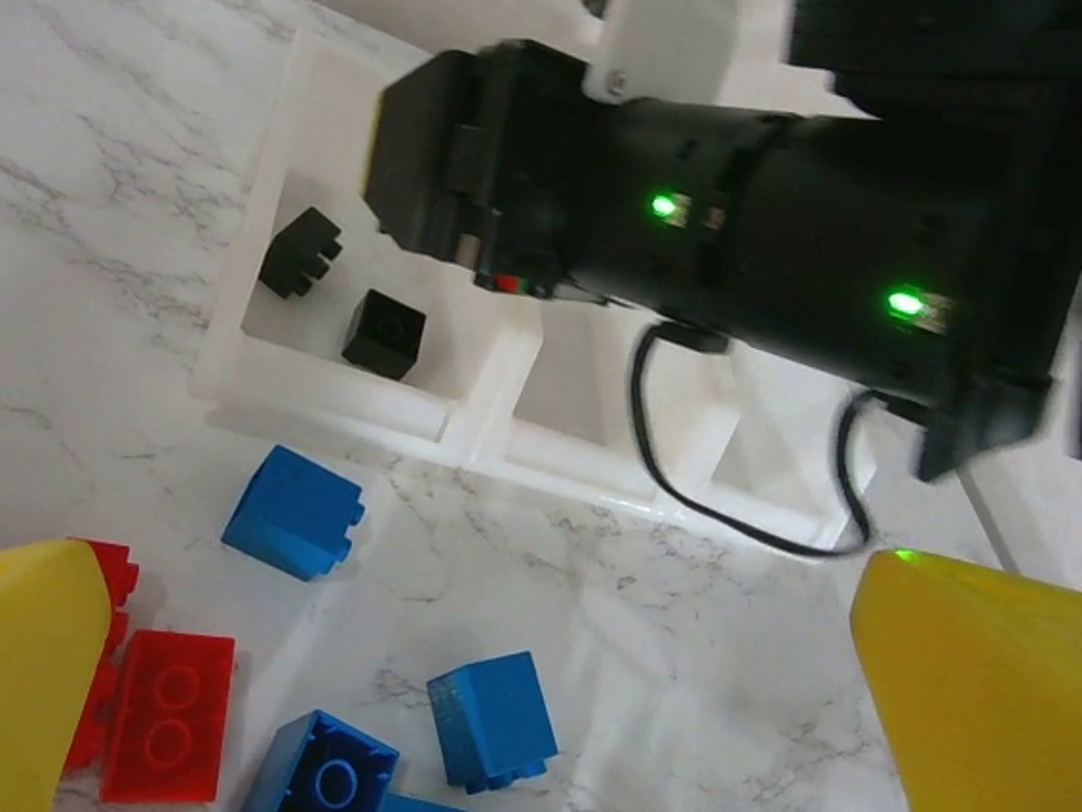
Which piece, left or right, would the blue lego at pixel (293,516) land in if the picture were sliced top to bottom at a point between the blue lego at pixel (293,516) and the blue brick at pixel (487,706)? Left
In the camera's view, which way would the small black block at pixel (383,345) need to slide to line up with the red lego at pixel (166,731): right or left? Left
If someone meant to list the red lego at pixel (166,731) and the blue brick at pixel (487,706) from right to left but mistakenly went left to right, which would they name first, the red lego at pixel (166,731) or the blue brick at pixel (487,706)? The red lego
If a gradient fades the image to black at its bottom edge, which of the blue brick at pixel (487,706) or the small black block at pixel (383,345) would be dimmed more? The blue brick
